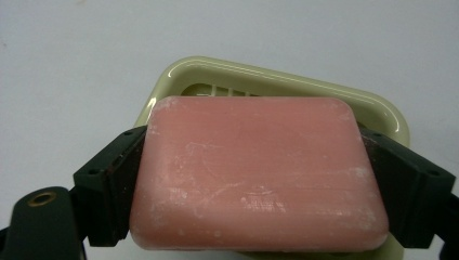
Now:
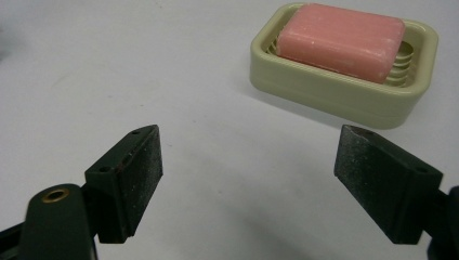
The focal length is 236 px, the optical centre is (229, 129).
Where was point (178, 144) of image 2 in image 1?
out of view
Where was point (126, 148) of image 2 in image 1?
on the gripper
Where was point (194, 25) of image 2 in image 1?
[56, 82]
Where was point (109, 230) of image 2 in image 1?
on the gripper
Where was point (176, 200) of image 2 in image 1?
out of view
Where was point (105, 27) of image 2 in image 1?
out of view
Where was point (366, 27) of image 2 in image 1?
[295, 149]
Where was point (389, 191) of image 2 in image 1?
on the gripper
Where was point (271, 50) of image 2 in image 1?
hidden
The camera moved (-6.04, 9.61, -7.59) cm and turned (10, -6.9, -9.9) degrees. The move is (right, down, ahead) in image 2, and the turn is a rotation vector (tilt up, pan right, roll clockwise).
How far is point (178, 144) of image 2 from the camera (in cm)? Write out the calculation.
Match in image 1: out of view, so can't triangulate
Depth by eye ≈ 17.7 cm
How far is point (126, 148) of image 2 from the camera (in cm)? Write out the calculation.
Match in image 1: it moves with the camera, so can't triangulate
Depth by eye ≈ 7.6 cm
